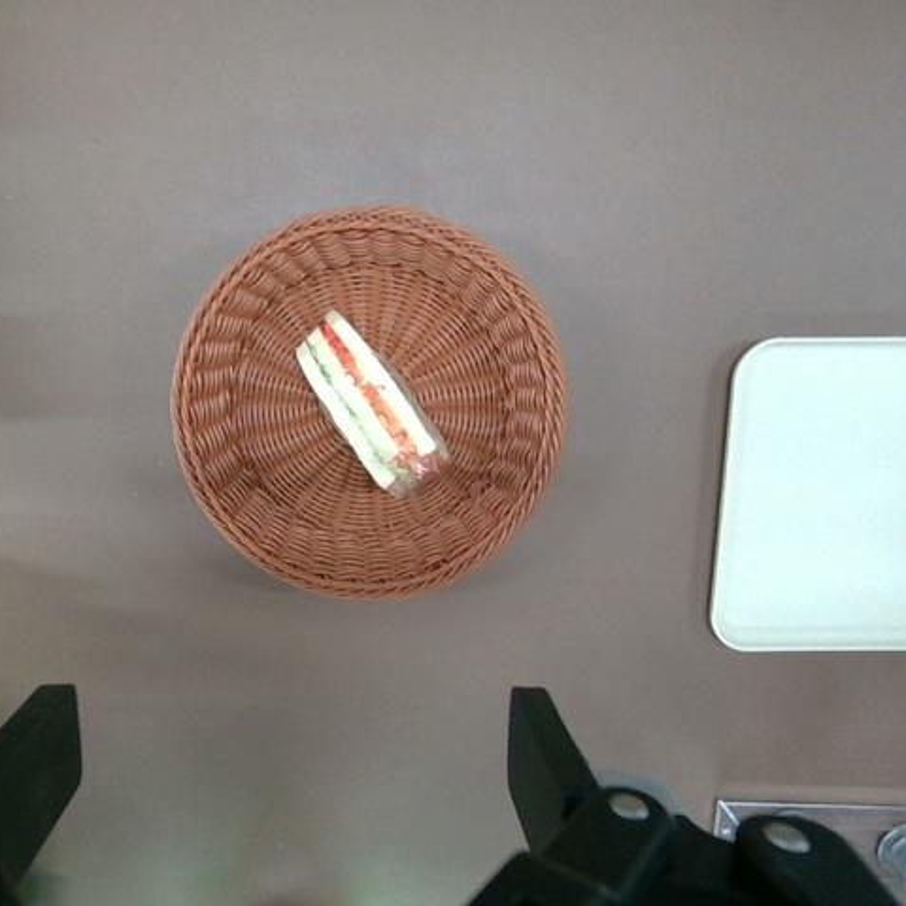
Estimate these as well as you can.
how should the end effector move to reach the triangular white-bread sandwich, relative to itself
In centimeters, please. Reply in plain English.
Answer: In the tool frame, the triangular white-bread sandwich is offset from the fingertips by 2 cm right, 4 cm up and 36 cm forward.
